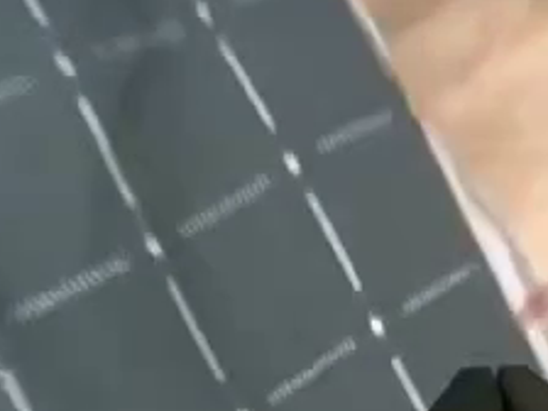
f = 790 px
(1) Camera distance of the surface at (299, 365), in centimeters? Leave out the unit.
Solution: 20.5
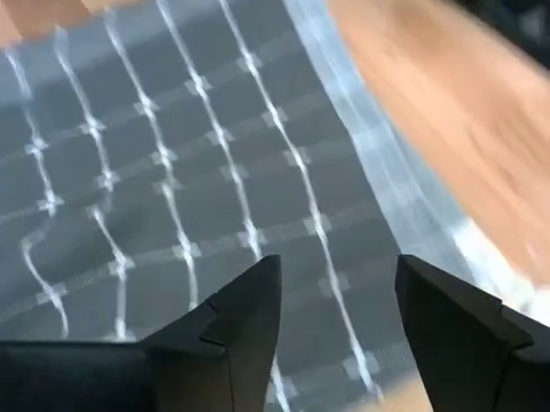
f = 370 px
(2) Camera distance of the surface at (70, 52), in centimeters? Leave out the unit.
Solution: 23.8
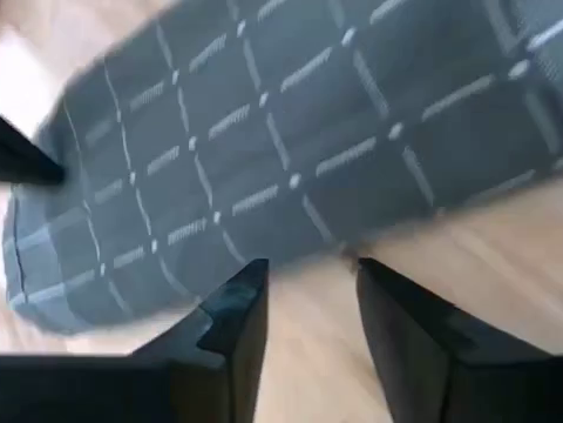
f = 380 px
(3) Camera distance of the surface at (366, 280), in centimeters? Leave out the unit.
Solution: 9.8
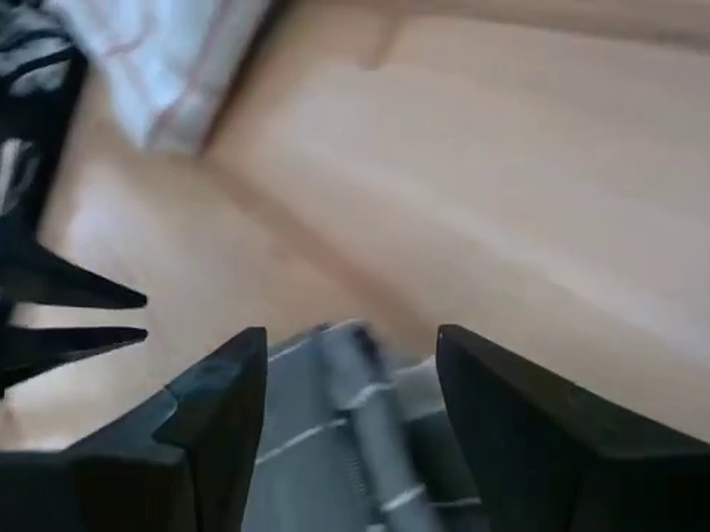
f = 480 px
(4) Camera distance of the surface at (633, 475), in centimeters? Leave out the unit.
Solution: 5.6
